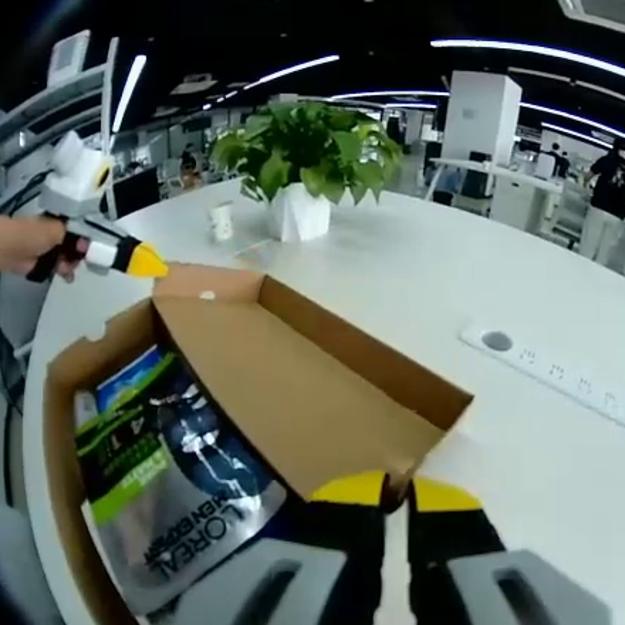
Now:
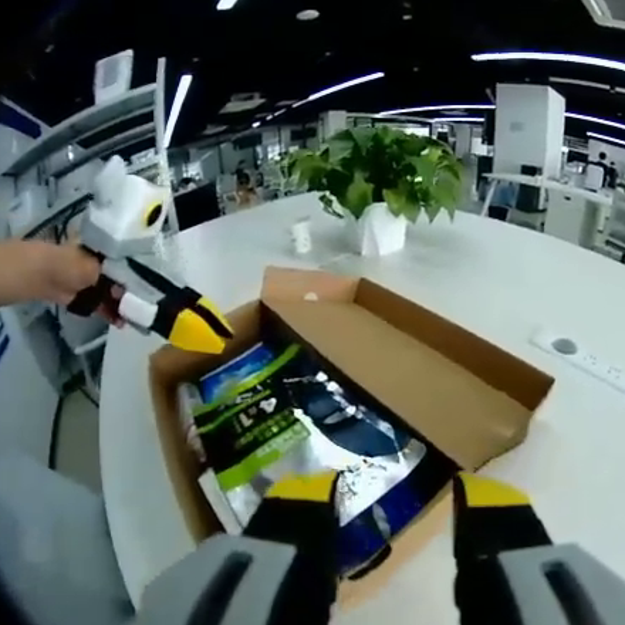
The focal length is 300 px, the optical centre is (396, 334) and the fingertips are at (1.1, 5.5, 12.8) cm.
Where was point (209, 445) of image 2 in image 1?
[85, 470]
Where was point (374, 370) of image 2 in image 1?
[247, 385]
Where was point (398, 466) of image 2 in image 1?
[255, 512]
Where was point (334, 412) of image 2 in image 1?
[193, 440]
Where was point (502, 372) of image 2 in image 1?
[412, 387]
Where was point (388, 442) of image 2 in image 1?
[246, 482]
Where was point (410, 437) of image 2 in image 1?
[272, 477]
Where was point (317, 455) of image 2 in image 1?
[175, 491]
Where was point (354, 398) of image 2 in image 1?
[219, 424]
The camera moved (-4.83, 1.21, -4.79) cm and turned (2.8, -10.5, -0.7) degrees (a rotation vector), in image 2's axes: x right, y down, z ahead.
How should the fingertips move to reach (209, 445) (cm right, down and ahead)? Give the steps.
Same point in image 1: (85, 470)
Lens distortion: too large to triangulate
Depth ≈ 17.7 cm
Right of the camera ≈ -13.6 cm
Down from the camera ≈ 8.1 cm
From the fingertips = (right, down, depth) − fingertips = (-13.6, 8.1, 17.7) − (1.1, 5.5, 12.8) = (-14.7, 2.6, 4.9) cm
Between the fingers? no
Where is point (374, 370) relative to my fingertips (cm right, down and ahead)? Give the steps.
Same point in image 1: (247, 385)
Lens distortion: too large to triangulate
Depth ≈ 24.9 cm
Right of the camera = (x − centre x) × depth / focal length = (374 − 396) × 24.9 / 300 = -1.8 cm
Down from the camera = (y − centre y) × depth / focal length = (370 − 334) × 24.9 / 300 = 3.0 cm
From the fingertips = (right, down, depth) − fingertips = (-1.8, 3.0, 24.9) − (1.1, 5.5, 12.8) = (-2.9, -2.5, 12.1) cm
Between the fingers? no
